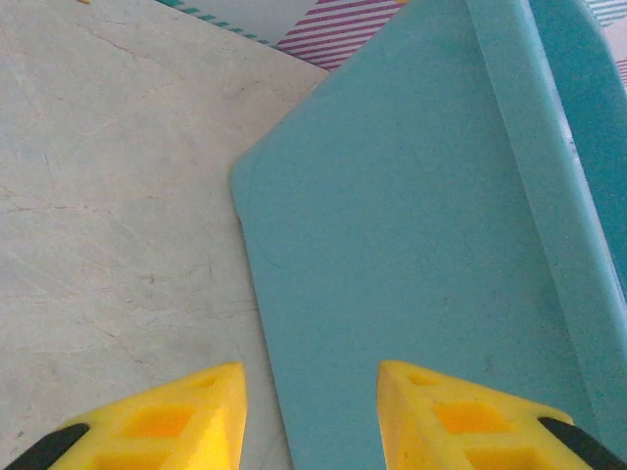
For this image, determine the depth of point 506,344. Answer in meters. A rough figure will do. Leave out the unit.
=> 0.13
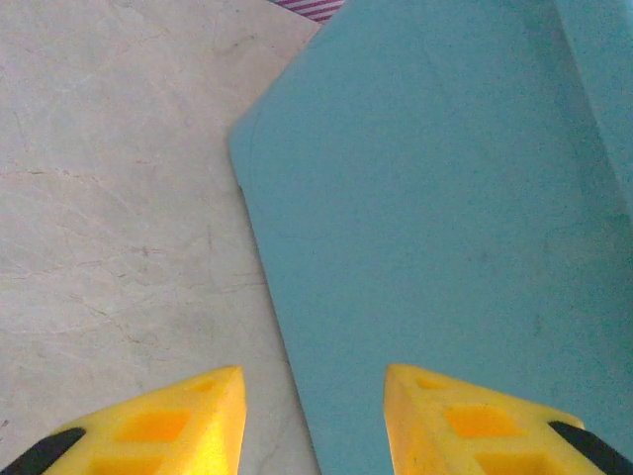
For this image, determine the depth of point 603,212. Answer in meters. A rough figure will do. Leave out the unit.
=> 0.10
